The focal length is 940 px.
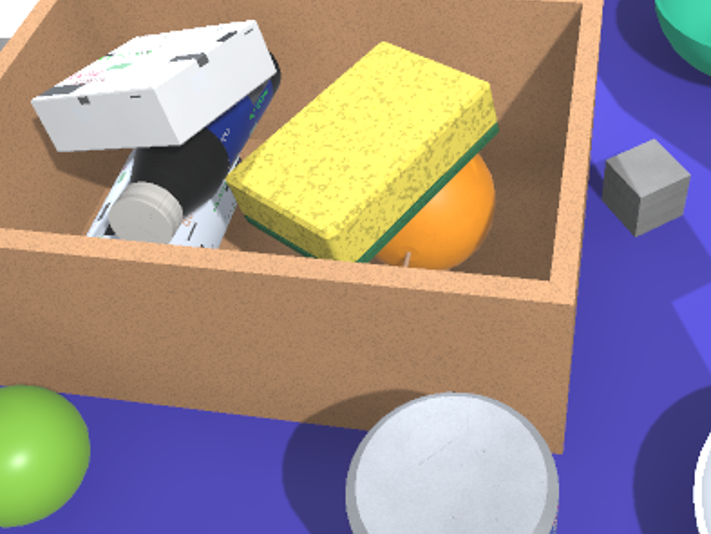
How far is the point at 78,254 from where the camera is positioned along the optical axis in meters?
0.401

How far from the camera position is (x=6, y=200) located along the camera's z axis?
1.635ft

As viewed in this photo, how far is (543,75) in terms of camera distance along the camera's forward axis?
50.8cm

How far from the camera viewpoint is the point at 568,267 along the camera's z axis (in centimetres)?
36.3

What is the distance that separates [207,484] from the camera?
18.20 inches

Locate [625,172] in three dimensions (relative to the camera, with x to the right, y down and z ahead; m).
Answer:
(0.148, -0.052, 0.506)

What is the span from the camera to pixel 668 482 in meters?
0.429

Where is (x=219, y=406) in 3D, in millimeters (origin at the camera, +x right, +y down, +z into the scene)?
(-66, 69, 481)

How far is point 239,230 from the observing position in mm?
557

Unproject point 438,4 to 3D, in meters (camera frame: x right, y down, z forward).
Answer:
(0.044, -0.138, 0.488)

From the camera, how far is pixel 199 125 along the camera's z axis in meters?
0.432

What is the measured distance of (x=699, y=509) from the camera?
0.371m
